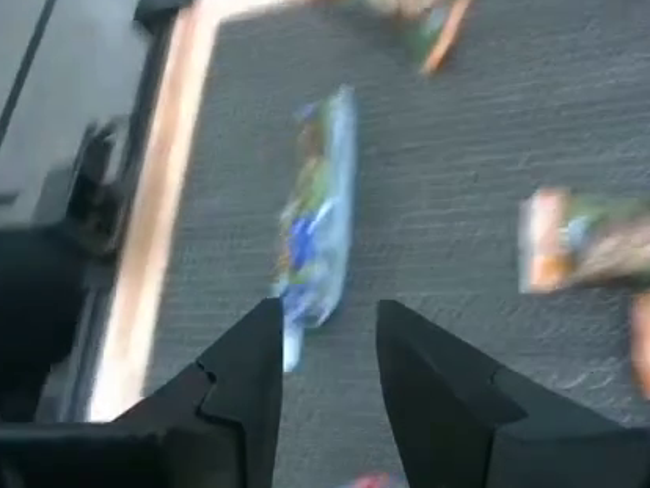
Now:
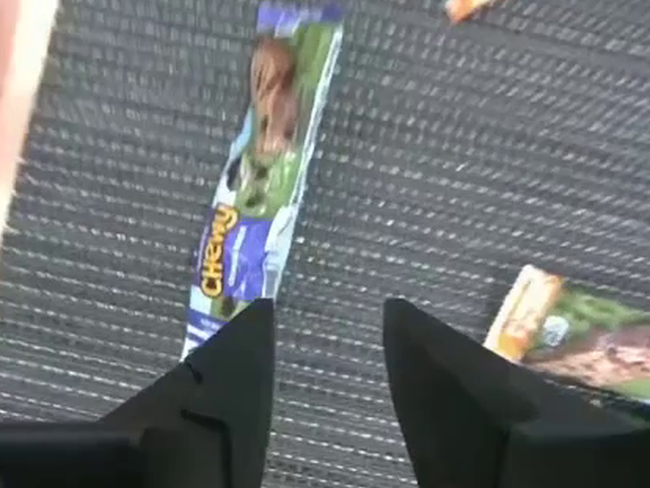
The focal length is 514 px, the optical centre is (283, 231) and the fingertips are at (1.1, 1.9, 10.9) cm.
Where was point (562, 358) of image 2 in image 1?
[589, 255]
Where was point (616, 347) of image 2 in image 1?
[634, 229]
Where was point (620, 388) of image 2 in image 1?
out of view
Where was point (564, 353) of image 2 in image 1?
[587, 249]
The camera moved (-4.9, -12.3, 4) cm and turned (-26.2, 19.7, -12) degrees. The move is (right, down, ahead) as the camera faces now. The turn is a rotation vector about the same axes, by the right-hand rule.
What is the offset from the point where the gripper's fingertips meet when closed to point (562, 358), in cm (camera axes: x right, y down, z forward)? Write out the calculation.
Match in image 1: (589, 255)
Lens distortion: small
With the camera's turn undone = (589, 255) rotated by (26.2, -19.7, 12) degrees = (406, 64)
Disparity in y = 64 - 358 = -294 px
Pixels from centre = 64 - 231 = -167 px
Depth = (focal length * move down - pixels from centre * move ahead) / disparity = (514 * (-12.3) - (-167) * 4) / (-294) = (-6322.2 - (-668)) / (-294) = -5654.2 / (-294) = 19.2 cm
Right of the camera ≈ 10.6 cm
Down from the camera ≈ 4.8 cm
From the fingertips = (right, down, depth) - fingertips = (10.6, 4.8, 19.2) - (1.1, 1.9, 10.9) = (9.5, 2.9, 8.3) cm
Is that point where the fingertips would close? no
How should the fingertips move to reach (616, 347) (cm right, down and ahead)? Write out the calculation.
Match in image 1: (634, 229)
Lens distortion: small
With the camera's turn undone = (634, 229) rotated by (26.2, -19.7, 12) degrees = (450, 50)
Disparity in y = 50 - 347 = -297 px
Pixels from centre = 50 - 231 = -181 px
Depth = (focal length * move down - pixels from centre * move ahead) / disparity = (514 * (-12.3) - (-181) * 4) / (-297) = (-6322.2 - (-724)) / (-297) = -5598.2 / (-297) = 18.8 cm
Right of the camera ≈ 12.3 cm
Down from the camera ≈ 4.3 cm
From the fingertips = (right, down, depth) - fingertips = (12.3, 4.3, 18.8) - (1.1, 1.9, 10.9) = (11.2, 2.4, 7.9) cm
Is that point where the fingertips would close? no
